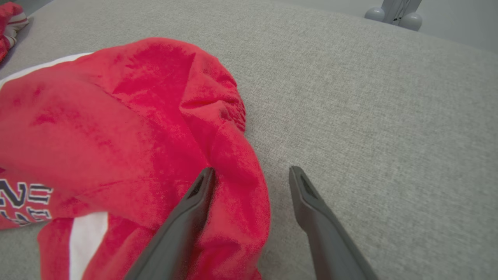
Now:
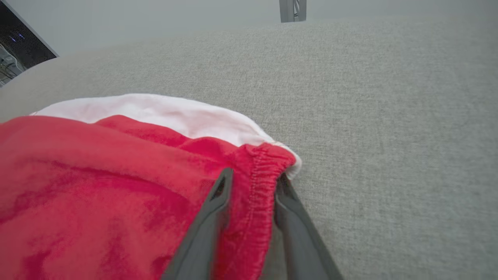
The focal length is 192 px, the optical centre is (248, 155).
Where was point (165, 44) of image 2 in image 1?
[244, 20]
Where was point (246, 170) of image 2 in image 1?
moved
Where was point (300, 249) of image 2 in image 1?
on the gripper
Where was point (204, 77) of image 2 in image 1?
[305, 117]
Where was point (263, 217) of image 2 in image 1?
moved
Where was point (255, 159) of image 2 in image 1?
moved
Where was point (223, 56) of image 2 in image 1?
[335, 84]
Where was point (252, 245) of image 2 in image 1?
moved
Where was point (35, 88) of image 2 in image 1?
[73, 34]
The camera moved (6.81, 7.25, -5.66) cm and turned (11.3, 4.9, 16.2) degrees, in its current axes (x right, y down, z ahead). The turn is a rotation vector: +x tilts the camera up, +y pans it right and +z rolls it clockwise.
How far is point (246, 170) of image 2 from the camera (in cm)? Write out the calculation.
In image 1: it moved, so can't triangulate
Depth by eye ≈ 9.9 cm
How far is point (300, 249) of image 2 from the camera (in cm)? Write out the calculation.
In image 1: it moves with the camera, so can't triangulate
Depth by eye ≈ 6.0 cm
